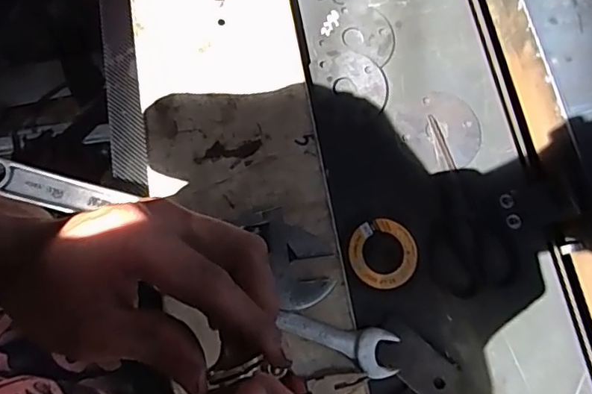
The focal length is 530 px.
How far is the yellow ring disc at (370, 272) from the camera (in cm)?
63.8
